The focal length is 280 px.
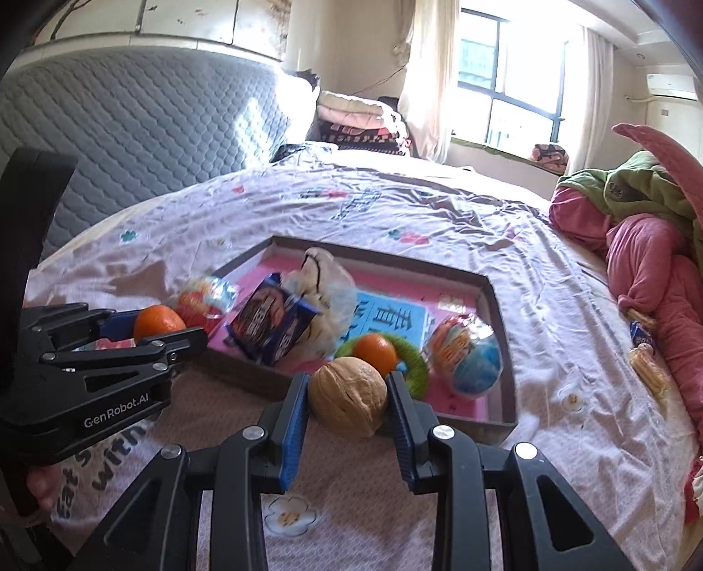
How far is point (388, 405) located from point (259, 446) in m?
0.054

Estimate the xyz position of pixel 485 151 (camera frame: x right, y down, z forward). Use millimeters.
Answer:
(1326, -1362, 2327)

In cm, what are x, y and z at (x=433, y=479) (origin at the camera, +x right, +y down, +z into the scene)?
(2.2, 5.0, 5.8)

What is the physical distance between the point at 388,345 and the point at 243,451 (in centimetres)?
14.5

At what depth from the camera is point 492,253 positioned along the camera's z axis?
0.469 metres

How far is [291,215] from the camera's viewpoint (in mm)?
520

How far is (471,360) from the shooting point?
17.1 cm

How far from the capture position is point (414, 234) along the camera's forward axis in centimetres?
50.4

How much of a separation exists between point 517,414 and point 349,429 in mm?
124

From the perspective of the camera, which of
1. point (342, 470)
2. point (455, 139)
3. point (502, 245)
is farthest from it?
point (455, 139)

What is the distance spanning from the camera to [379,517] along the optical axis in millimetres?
122

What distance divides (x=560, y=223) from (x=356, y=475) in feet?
3.108

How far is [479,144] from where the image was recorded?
7.663ft

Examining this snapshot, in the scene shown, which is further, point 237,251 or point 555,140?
point 555,140

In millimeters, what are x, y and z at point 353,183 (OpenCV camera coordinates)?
(6, -294, 768)

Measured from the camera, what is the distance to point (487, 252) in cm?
47.2

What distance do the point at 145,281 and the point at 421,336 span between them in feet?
1.178

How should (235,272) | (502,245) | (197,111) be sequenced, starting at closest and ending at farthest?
(235,272) → (502,245) → (197,111)

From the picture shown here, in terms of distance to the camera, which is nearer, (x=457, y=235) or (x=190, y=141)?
(x=457, y=235)

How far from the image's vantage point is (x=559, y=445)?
15.7cm

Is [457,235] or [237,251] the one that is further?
[457,235]

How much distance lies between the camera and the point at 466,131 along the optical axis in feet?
9.180
